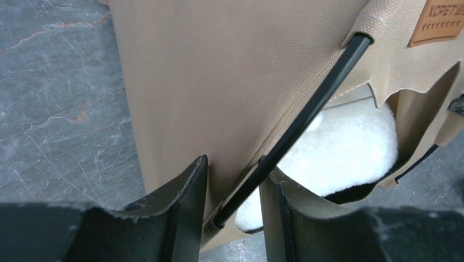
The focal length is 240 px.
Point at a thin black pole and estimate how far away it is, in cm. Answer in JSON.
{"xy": [360, 42], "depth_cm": 8.7}
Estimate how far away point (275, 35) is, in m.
0.119
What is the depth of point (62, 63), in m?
0.324
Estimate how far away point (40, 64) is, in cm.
31.5
